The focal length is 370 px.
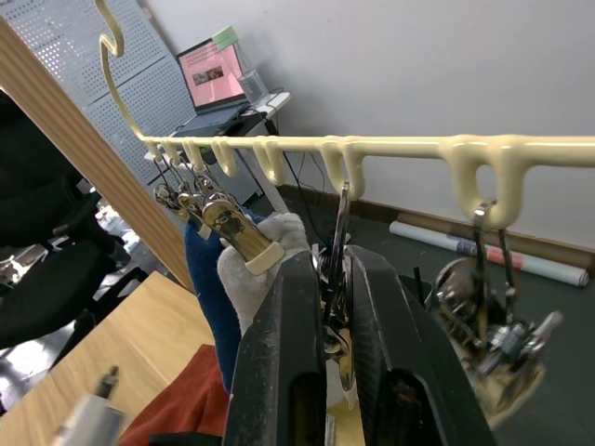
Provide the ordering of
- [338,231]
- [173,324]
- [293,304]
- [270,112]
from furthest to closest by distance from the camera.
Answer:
[270,112], [173,324], [338,231], [293,304]

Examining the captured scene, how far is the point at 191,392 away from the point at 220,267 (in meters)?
0.278

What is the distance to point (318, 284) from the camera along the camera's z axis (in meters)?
0.078

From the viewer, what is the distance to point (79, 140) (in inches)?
15.86

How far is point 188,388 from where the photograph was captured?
0.393m

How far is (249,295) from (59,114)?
0.354 meters

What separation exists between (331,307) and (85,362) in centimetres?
57.4

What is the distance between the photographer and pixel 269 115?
110.8 cm

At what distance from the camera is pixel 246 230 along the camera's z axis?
6.19 inches

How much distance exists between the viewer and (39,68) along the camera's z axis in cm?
37.9

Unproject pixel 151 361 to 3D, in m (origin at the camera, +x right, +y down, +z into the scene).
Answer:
(-0.194, 0.184, 0.476)

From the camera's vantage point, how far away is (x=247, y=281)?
168 mm

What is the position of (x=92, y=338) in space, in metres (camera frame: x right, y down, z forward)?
(-0.325, 0.183, 0.566)

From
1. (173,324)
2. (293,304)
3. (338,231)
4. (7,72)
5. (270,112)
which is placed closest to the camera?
(293,304)

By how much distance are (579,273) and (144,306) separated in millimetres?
1123

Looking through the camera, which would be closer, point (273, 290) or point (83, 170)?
point (273, 290)

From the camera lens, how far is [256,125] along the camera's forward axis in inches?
42.52

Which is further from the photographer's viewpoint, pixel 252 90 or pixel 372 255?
pixel 252 90

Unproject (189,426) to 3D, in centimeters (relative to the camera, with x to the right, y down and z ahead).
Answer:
(-10.7, 19.9, 35.1)

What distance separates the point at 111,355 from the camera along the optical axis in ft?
1.702

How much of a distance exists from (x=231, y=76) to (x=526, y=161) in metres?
1.320

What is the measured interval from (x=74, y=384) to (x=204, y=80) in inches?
44.84

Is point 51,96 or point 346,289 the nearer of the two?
point 346,289
